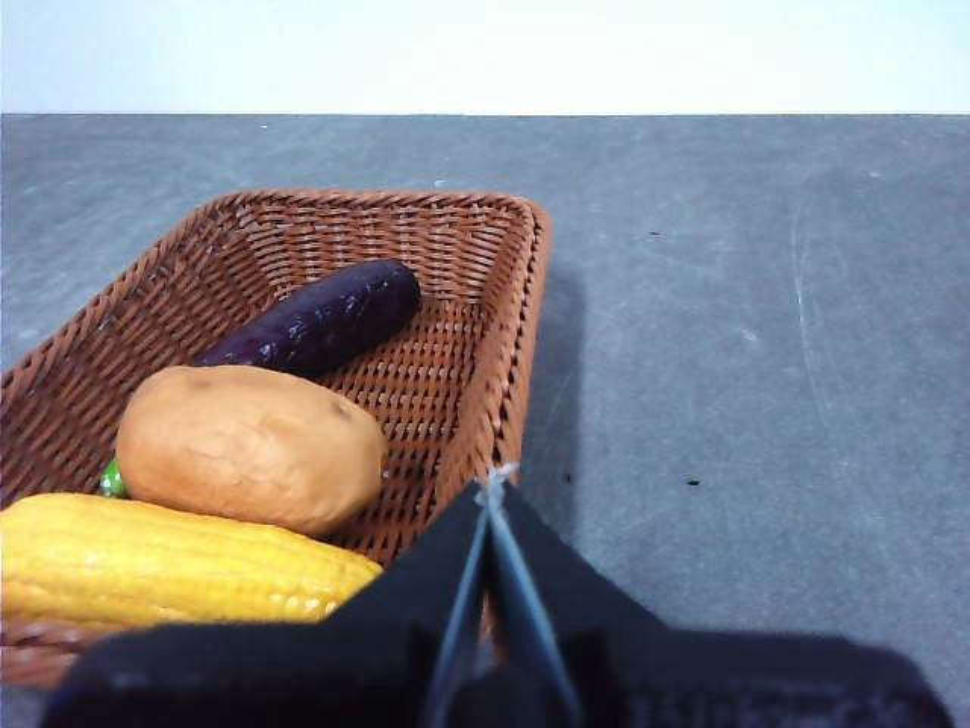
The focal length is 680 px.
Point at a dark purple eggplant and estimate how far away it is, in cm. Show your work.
Position in the image: (349, 311)
Endpoints: (291, 296), (328, 369)
Apparent size = √((328 − 291)² + (369 − 296)²) = 82 px
True size ≈ 3.8 cm
Distance from the camera = focal length × true size / apparent size = 680 × 3.8 / 82 = 31.5 cm
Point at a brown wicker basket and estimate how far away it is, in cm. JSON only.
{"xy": [446, 387], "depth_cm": 32.7}
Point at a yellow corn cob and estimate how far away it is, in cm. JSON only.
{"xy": [88, 560], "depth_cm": 19.5}
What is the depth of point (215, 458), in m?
0.22
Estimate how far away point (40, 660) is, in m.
0.16
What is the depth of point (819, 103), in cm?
66.6
